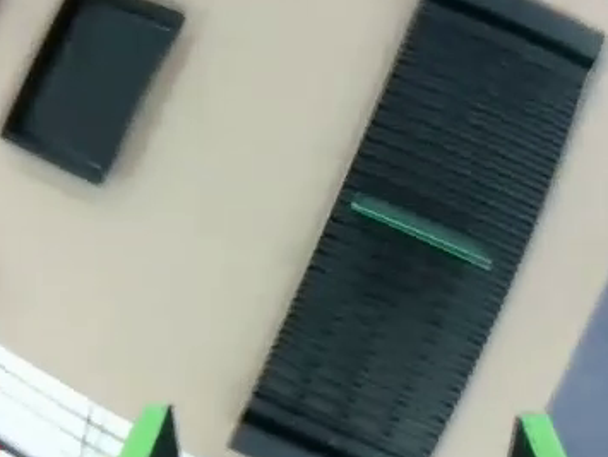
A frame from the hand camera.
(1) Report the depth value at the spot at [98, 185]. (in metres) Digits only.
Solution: 0.557
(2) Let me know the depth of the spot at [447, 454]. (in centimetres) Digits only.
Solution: 54.9
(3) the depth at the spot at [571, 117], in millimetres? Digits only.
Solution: 529
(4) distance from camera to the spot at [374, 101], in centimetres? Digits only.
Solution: 56.7
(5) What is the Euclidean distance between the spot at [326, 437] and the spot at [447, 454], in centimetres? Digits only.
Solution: 12.1
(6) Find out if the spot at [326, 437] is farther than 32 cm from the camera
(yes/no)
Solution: Yes.
